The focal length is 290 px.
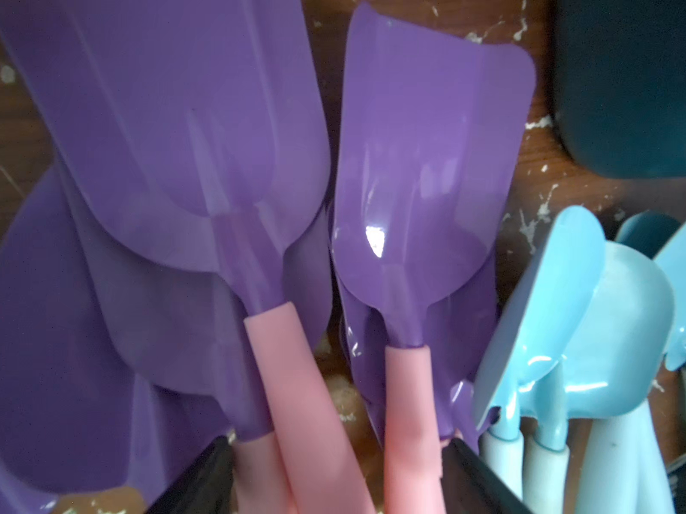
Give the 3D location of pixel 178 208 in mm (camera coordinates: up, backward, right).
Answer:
(14, -91, -53)

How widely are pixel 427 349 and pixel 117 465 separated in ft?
0.365

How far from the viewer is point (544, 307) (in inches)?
4.92

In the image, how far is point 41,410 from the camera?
8.0cm

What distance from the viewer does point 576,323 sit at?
13.9cm

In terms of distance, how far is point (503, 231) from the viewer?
0.141 metres

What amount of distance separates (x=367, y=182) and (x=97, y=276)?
93mm

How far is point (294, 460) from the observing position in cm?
8.7

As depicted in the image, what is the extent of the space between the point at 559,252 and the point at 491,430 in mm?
82

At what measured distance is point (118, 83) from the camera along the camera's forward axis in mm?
82

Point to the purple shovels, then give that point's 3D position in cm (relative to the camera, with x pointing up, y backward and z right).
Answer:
(191, 134), at (3.6, -8.9, -4.7)

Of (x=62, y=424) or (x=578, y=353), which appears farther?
(x=578, y=353)

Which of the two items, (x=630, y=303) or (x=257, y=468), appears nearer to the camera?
(x=257, y=468)

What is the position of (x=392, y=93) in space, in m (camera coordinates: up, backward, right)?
(0.054, -0.105, 0.017)

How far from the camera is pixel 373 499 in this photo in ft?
0.452

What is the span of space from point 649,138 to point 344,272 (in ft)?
0.390

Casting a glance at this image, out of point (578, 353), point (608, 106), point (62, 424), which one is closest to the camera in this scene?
point (62, 424)

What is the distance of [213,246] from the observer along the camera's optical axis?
0.305 feet
